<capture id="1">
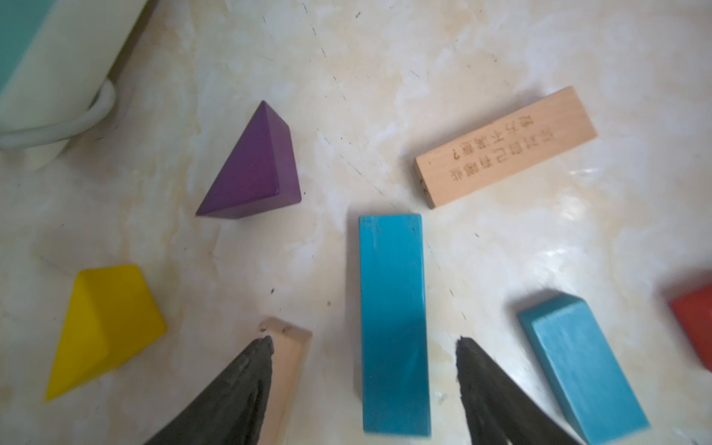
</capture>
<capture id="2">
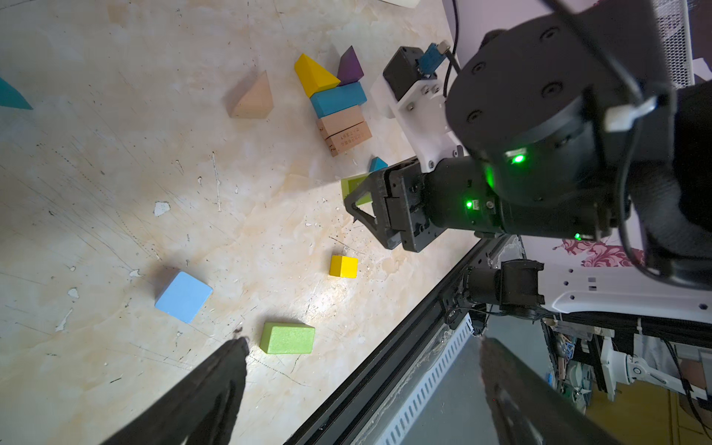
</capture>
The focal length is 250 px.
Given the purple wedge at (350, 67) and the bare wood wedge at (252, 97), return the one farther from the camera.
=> purple wedge
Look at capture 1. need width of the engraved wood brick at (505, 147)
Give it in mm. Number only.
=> 24
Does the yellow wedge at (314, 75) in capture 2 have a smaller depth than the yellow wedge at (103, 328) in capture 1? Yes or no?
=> no
